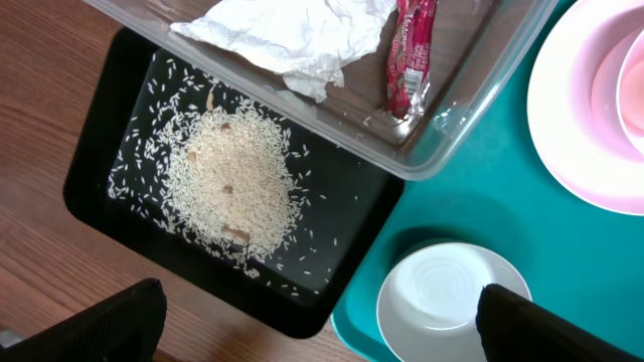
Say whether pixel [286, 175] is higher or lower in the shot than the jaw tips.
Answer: higher
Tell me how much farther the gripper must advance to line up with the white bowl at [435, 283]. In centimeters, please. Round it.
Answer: 16
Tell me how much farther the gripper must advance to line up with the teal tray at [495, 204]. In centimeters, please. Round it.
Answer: 18
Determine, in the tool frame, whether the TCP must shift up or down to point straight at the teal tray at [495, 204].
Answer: down
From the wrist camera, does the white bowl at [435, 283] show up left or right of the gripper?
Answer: right
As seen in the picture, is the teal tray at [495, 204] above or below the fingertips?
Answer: above
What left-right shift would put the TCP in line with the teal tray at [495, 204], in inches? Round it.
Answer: right by 6
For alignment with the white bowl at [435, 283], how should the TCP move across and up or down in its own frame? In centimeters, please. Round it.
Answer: right by 10, down by 15
